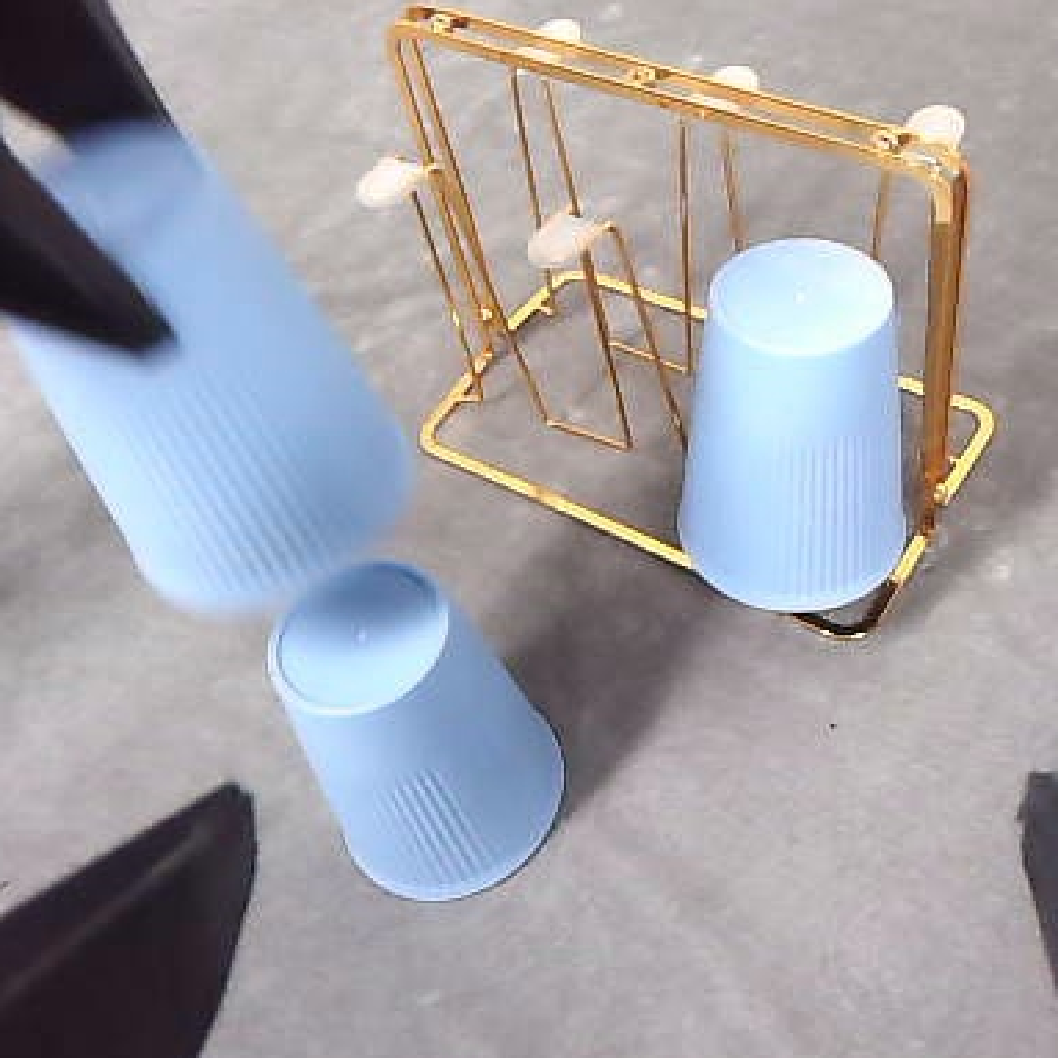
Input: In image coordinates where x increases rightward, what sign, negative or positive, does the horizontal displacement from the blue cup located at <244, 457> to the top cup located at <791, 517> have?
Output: Positive.
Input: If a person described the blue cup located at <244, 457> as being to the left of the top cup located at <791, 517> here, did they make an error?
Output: No.
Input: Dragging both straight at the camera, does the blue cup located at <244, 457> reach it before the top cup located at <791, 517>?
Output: Yes.
